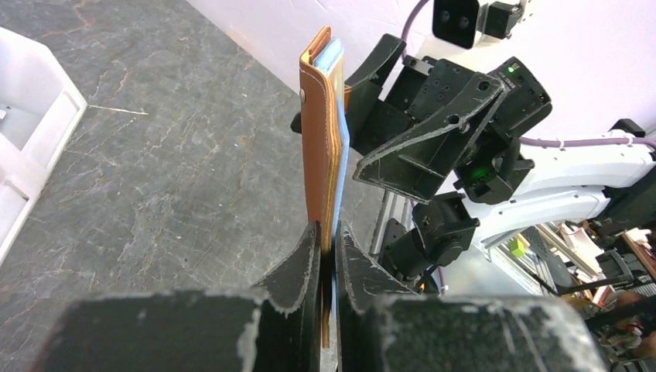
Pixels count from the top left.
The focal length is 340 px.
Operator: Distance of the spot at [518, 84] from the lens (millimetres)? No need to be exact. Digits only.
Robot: 296
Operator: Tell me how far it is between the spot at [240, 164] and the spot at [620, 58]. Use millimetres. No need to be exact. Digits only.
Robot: 687
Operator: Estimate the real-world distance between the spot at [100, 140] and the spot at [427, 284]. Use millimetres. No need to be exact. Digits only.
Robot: 509
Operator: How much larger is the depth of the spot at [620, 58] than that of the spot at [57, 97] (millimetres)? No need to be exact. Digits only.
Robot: 276
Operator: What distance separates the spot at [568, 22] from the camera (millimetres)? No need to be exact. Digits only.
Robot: 577
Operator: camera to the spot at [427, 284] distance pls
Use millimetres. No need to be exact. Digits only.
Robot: 565
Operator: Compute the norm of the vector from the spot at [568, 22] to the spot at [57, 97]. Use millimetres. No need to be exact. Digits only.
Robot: 752
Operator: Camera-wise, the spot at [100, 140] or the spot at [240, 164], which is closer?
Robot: spot at [100, 140]
